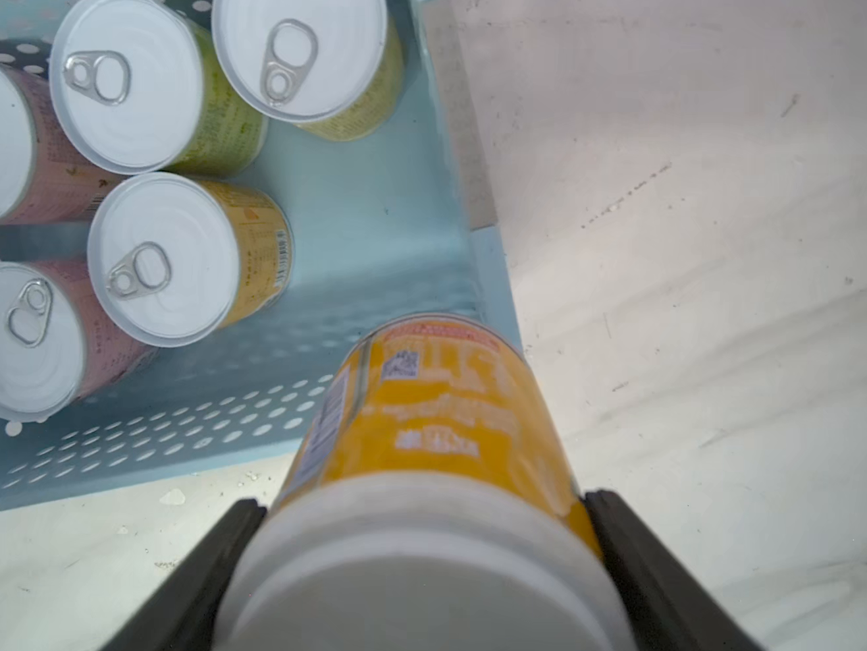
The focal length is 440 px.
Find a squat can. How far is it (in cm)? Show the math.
Location: (149, 106)
Edges: (74, 144), (213, 48)
Apparent span = √((213 − 74)² + (144 − 48)²) = 169 px
Real span ≈ 7.9 cm
Distance from the camera = focal length × real span / apparent span = 440 × 7.9 / 169 = 20.6 cm
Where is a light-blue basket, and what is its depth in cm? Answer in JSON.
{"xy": [386, 202], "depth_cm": 25.2}
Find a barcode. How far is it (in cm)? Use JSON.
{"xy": [280, 235], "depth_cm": 24.7}
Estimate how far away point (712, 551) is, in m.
0.25
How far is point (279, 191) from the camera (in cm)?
25.9
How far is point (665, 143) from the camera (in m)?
0.23
